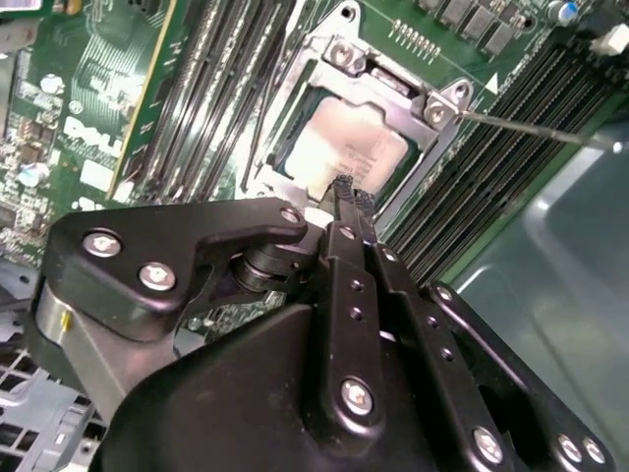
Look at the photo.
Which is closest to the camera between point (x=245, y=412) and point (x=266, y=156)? Point (x=245, y=412).
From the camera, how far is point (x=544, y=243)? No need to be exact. Approx. 17cm.
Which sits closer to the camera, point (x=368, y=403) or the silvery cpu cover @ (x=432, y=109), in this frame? Point (x=368, y=403).
